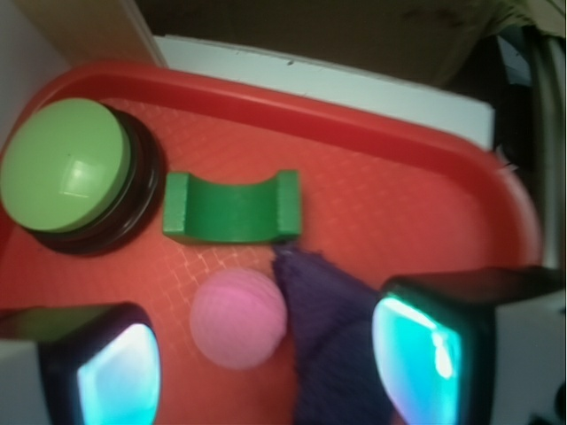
Identify the one closer to the camera: the spot at pixel (242,50) or the spot at pixel (92,200). Tell me briefly.
Answer:
Should be the spot at pixel (92,200).
is the camera less than 6 cm away from the spot at pixel (377,119)
Yes or no?
Answer:
No.
Tell me the distance from the viewpoint to the spot at pixel (116,257). Tell me briefly.
Answer:
15.6 cm, roughly.
Now find how far the spot at pixel (92,200) is from the spot at pixel (377,119). Tell me briefly.
Answer:
approx 14.7 cm
From where this photo was taken, how far away is the spot at pixel (330,82)? Tell me briefly.
Answer:
Around 18.0 cm.
What distance is the spot at pixel (17,30) from the camera at? Tell me briefly.
Answer:
14.1 cm, roughly.
Could you check if the spot at pixel (104,147) is closer to the camera than 30 cm? Yes or no?
Answer:
Yes.
